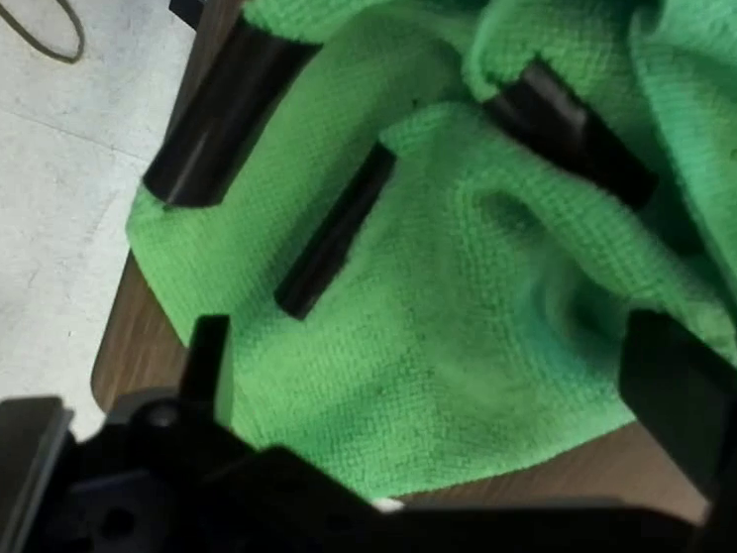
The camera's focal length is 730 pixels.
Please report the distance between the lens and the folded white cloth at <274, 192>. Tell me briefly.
I can't spot any folded white cloth.
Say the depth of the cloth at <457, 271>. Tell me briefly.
Looks like 159 mm.
